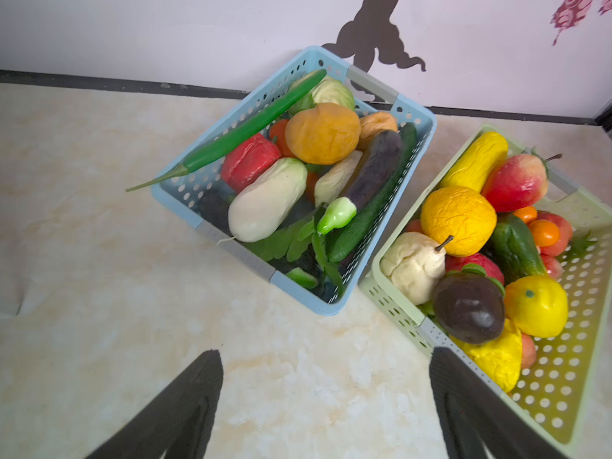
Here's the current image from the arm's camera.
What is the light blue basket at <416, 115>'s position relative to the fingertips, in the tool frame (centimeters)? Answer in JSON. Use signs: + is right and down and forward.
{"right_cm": 13.3, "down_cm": -4.7, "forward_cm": 31.5}
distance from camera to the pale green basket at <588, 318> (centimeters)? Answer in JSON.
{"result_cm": 26.7}
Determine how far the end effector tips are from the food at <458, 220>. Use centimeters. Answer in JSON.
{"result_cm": 21.6}
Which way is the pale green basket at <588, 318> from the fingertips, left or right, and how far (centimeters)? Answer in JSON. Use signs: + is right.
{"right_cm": 27.8}
